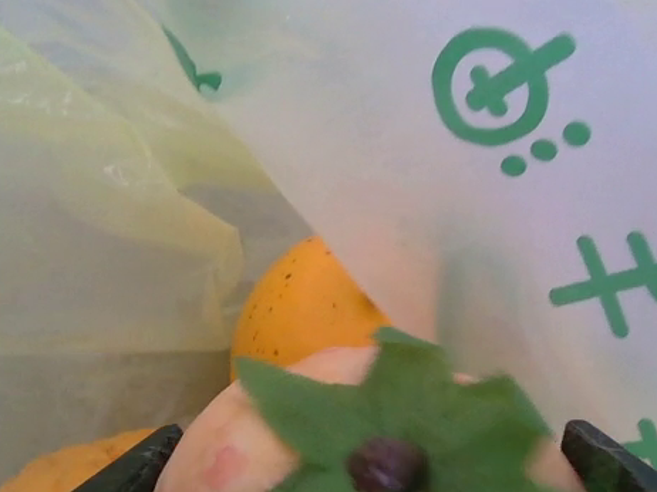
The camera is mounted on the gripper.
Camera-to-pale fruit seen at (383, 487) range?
The z-distance from the camera to the pale fruit seen at (383, 487) is 7.0 centimeters.
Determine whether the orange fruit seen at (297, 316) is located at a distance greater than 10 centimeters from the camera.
yes
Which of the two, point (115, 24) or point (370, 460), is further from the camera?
In this photo, of point (115, 24) and point (370, 460), the more distant one is point (115, 24).
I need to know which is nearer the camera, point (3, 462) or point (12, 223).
Of point (12, 223) and point (3, 462), the one nearer the lens is point (3, 462).
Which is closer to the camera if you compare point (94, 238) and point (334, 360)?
In this photo, of point (94, 238) and point (334, 360), the one closer to the camera is point (334, 360).
